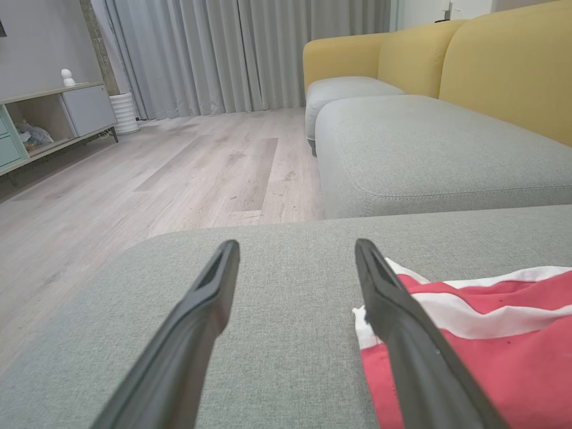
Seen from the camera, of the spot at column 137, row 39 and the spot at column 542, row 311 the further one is the spot at column 137, row 39.
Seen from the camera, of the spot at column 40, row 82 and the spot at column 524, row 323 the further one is the spot at column 40, row 82.
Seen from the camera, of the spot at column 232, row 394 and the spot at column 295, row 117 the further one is the spot at column 295, row 117.
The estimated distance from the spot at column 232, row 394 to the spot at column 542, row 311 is 0.22 m.
